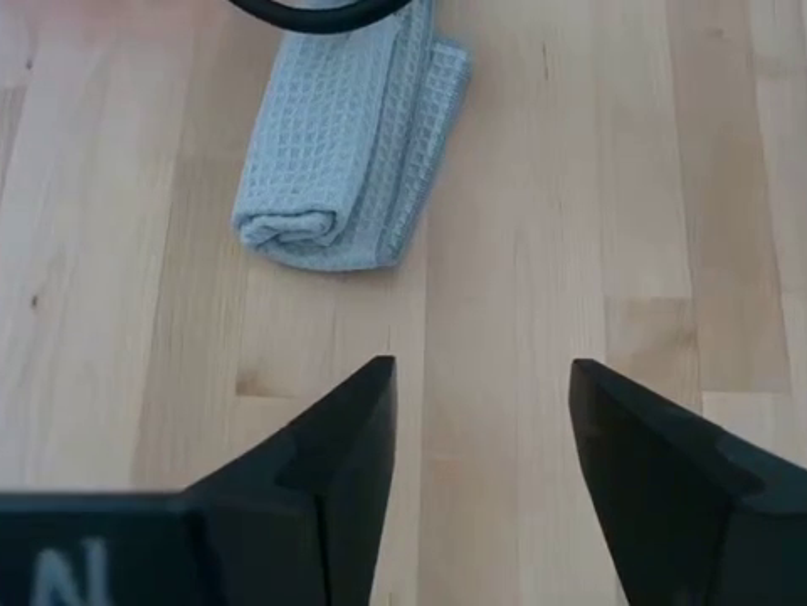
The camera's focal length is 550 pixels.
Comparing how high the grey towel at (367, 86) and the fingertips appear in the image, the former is higher.
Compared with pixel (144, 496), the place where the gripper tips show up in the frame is higher.
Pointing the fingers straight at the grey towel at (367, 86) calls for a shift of 4.3 centimeters left and 6.2 centimeters up.
